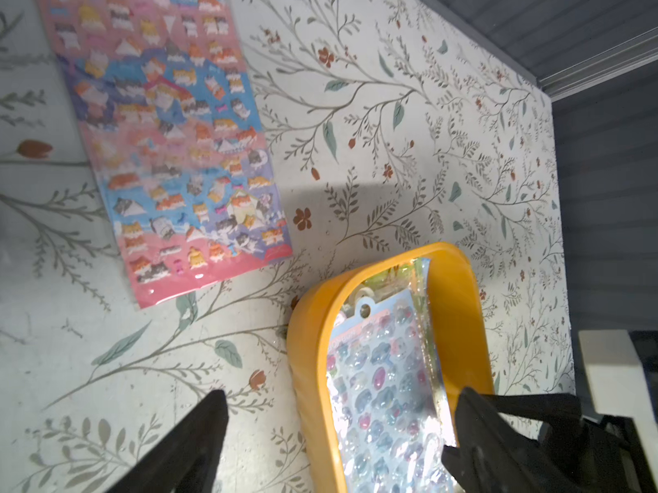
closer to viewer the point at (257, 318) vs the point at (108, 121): The point at (108, 121).
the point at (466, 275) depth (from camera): 22.1 centimeters.
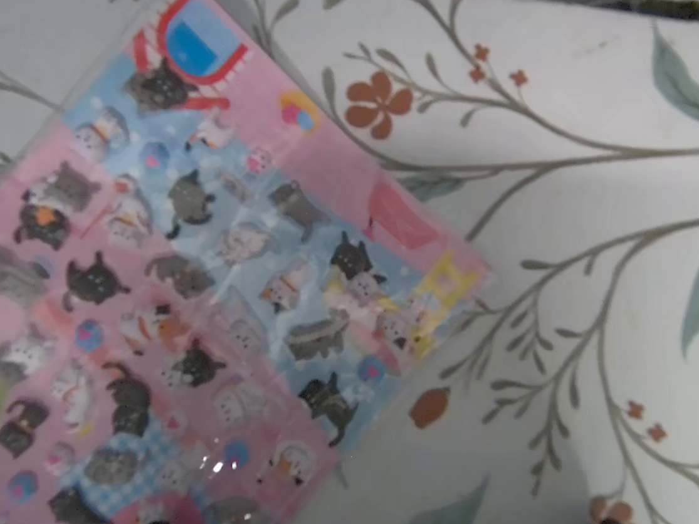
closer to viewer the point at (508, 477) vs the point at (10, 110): The point at (508, 477).
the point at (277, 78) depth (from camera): 11.0 centimeters.
